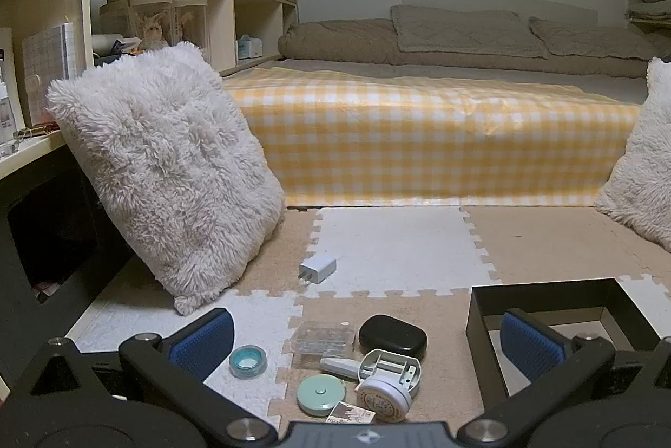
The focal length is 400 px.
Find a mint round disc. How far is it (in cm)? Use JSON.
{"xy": [318, 396], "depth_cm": 38.0}
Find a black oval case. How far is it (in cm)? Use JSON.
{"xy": [393, 335], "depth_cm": 44.2}
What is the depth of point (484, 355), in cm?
38.3
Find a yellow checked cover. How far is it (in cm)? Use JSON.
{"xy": [433, 142], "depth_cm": 74.4}
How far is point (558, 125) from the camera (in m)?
0.72
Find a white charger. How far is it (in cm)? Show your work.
Location: (316, 269)
Edges: (301, 278), (333, 256)
Span in pixels = √((333 - 301)² + (278 - 256)²) = 39 px
Real span ≈ 5.8 cm
Distance = focal length × real span / span in pixels = 400 × 5.8 / 39 = 59.5 cm
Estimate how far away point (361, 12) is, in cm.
196.2
